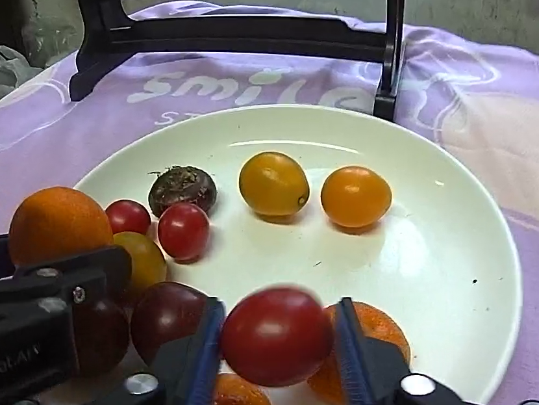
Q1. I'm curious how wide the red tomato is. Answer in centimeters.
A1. 3.0 cm.

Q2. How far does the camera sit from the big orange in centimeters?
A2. 13.7 cm.

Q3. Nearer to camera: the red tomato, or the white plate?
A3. The red tomato.

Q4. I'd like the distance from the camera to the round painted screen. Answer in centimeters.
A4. 37.9 cm.

